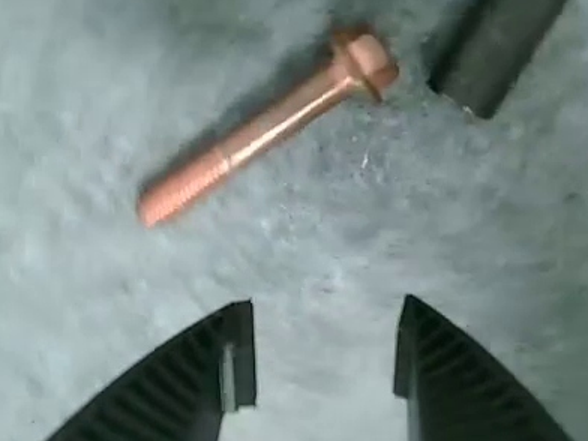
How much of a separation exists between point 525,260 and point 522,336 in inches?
1.02

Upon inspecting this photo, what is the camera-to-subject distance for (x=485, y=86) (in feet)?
0.501

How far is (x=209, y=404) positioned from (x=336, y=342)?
0.316ft

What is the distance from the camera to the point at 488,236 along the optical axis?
0.189 meters

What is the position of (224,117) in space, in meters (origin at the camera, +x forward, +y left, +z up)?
(0.172, 0.018, 0.026)

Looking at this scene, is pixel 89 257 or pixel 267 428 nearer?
pixel 89 257

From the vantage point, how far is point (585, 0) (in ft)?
0.530

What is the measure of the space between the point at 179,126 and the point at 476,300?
0.322 feet

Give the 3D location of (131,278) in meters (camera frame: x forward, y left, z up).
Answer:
(0.193, 0.046, -0.016)

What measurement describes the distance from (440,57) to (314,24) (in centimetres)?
3.2

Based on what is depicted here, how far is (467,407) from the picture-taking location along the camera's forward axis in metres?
0.100

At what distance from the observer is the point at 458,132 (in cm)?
17.5

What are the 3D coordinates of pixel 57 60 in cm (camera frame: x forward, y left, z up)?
(16.5, 5.8, 3.9)

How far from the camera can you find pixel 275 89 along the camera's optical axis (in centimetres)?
16.9

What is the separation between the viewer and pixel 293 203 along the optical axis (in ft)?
0.601

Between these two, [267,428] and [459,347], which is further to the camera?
[267,428]

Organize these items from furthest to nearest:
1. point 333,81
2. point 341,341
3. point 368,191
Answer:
1. point 341,341
2. point 368,191
3. point 333,81

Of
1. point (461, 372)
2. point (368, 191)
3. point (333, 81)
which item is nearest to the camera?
point (461, 372)

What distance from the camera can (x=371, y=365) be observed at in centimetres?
20.7

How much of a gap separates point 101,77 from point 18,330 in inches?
3.23

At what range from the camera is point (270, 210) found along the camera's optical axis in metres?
0.184

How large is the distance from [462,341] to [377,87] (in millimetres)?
63

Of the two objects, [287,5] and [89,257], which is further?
[89,257]
